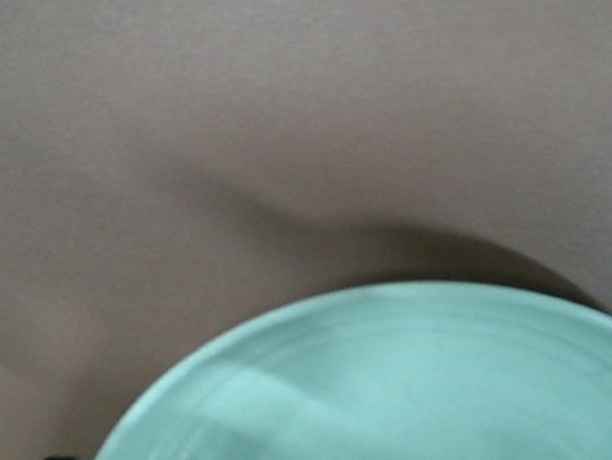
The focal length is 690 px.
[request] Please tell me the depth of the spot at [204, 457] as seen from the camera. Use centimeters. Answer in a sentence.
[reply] Seen from the camera, the spot at [204, 457] lies at a depth of 19.2 cm.
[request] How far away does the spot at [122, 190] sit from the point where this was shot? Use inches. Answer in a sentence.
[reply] Looking through the camera, the spot at [122, 190] is about 7.3 in away.
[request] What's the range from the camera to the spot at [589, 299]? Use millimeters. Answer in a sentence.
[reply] Seen from the camera, the spot at [589, 299] lies at a depth of 182 mm.
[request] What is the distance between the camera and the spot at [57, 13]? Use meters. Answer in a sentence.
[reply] Measured from the camera, the spot at [57, 13] is 0.175 m away.
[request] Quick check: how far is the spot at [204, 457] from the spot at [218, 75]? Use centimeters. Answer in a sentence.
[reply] distance from the spot at [204, 457] to the spot at [218, 75] is roughly 10.5 cm
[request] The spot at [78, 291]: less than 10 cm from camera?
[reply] No.
